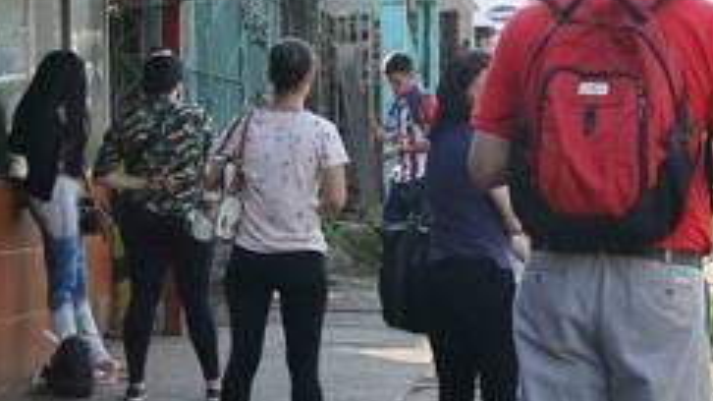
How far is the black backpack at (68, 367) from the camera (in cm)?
923.4
